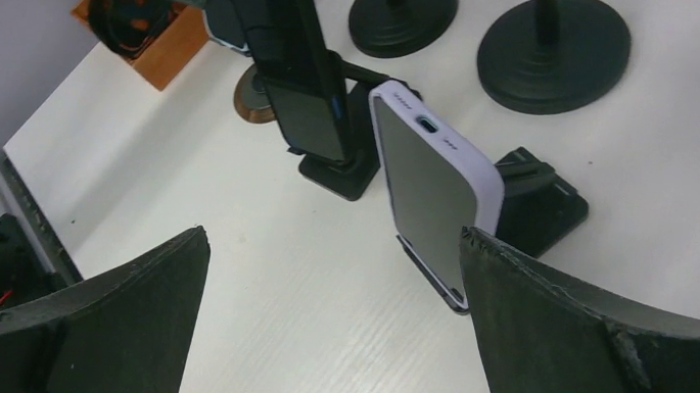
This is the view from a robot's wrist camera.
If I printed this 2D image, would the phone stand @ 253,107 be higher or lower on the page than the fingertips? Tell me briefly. In the 2D image, the phone stand @ 253,107 appears higher than the fingertips.
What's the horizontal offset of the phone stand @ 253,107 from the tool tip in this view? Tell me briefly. About 0.086 metres to the left, I think.
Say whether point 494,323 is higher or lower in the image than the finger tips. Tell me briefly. In the image, point 494,323 appears lower than the finger tips.
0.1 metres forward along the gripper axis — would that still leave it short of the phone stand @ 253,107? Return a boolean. True
